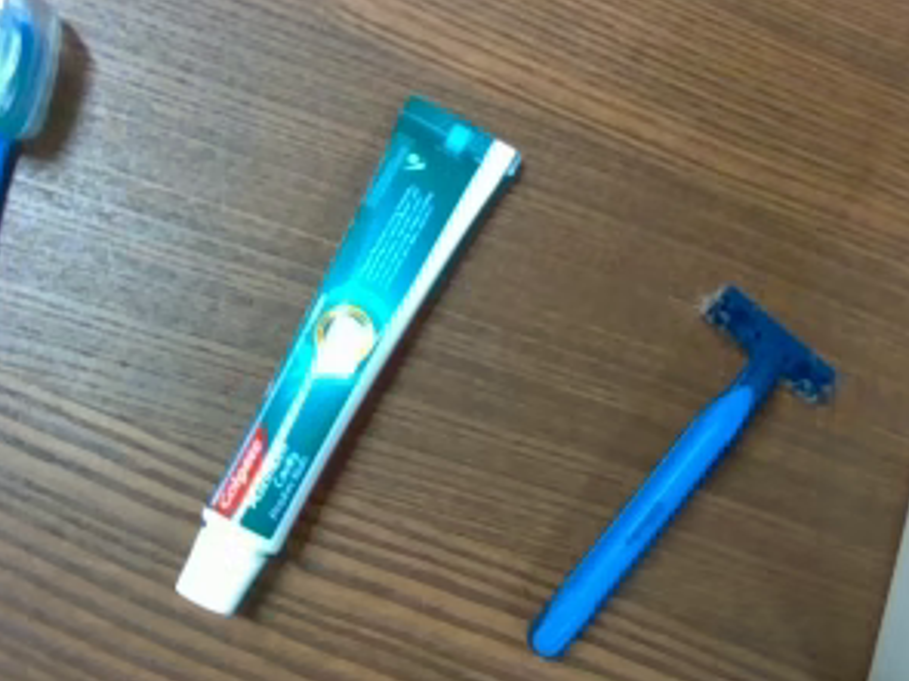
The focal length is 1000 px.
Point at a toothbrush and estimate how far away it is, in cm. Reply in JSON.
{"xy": [10, 47], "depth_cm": 23.6}
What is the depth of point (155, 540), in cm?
26.1
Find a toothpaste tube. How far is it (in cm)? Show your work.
Location: (448, 167)
Edges: (222, 612), (466, 124)
Span in the image = √((466 - 222)² + (612 - 124)²) = 546 px
True span ≈ 14.2 cm
Depth = focal length × true span / span in the image = 1000 × 14.2 / 546 = 26.0 cm
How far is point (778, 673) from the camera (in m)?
0.286
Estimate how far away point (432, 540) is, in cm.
27.1
